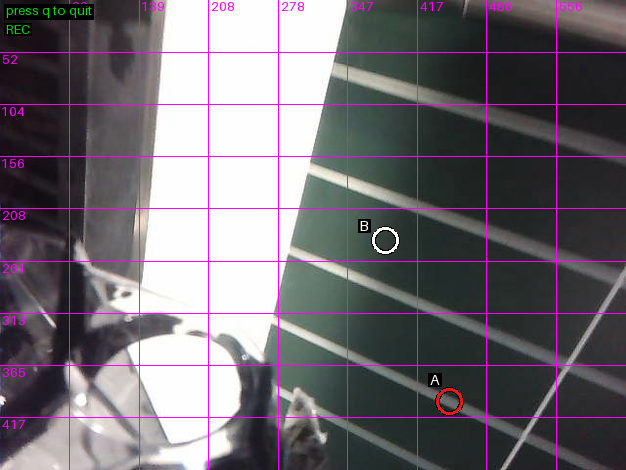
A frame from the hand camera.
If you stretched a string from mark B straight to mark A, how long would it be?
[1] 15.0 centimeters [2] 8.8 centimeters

1

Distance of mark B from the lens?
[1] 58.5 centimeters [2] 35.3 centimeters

2

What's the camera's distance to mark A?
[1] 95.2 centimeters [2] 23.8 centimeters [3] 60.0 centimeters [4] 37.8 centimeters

4

